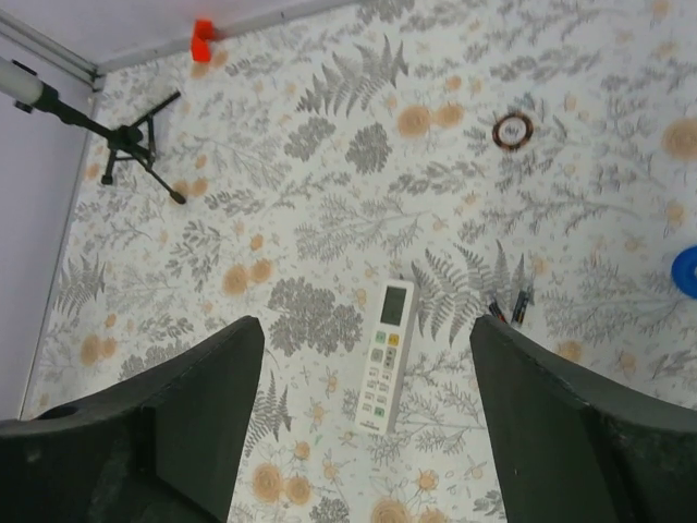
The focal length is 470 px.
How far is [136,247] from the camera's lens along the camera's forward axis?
2.308 feet

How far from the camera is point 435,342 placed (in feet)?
1.493

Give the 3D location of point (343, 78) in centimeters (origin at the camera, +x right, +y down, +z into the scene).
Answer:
(-0.6, -22.7, 58.7)

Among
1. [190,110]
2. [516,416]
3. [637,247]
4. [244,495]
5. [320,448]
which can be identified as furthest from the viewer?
[190,110]

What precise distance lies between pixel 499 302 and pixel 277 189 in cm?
31.0

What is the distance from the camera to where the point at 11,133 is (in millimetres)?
810

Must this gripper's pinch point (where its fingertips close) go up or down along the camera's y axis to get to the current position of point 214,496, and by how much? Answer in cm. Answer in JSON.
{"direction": "down", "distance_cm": 3.2}

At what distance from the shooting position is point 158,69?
2.563 feet

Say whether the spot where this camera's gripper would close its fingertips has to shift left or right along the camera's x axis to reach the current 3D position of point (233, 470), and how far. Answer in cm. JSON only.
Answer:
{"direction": "left", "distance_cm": 3.4}

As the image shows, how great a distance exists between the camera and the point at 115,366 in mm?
666

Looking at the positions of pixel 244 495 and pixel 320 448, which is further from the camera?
pixel 244 495

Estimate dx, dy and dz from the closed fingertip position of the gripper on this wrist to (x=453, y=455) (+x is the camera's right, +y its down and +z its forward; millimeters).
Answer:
(90, 157, 274)

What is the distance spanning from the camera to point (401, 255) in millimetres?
494

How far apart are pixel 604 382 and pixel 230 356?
8.3 cm

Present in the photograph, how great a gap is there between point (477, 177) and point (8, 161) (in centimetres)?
77.8

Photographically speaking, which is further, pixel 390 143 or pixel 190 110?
pixel 190 110

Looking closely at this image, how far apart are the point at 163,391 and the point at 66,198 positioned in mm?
913

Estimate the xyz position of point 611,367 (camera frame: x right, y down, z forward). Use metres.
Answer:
(0.218, 0.088, 0.378)

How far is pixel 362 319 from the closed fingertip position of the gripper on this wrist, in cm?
35.3

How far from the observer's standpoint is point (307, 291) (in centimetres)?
54.0

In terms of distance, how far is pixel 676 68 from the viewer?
15.94 inches

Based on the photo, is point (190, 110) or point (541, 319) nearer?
point (541, 319)

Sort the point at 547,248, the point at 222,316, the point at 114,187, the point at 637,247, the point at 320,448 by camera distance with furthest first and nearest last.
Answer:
the point at 114,187 > the point at 222,316 > the point at 320,448 > the point at 547,248 > the point at 637,247

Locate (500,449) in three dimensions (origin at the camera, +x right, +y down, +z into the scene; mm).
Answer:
(38, 47, 116)

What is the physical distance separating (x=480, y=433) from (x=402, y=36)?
1.473ft

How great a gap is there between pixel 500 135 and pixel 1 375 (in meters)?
0.861

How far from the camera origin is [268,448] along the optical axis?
20.41 inches
